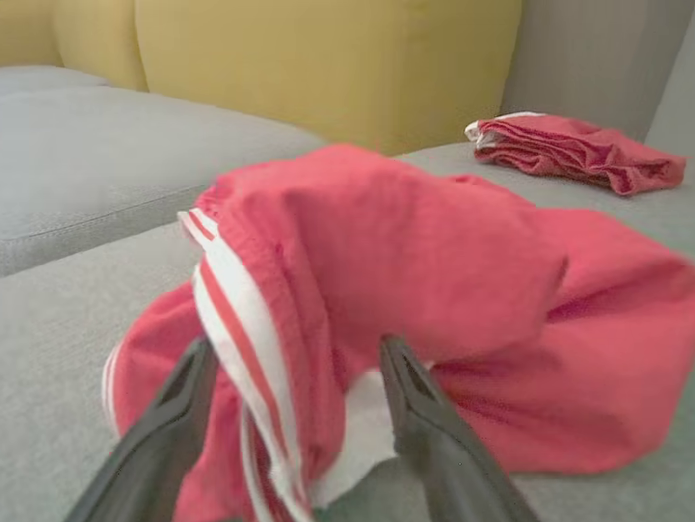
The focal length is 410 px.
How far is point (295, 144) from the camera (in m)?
0.643
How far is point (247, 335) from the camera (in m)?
0.093
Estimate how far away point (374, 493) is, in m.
0.133
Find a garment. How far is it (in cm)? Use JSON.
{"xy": [549, 145], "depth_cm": 35.8}
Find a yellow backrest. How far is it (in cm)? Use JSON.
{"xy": [93, 20], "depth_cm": 151.8}
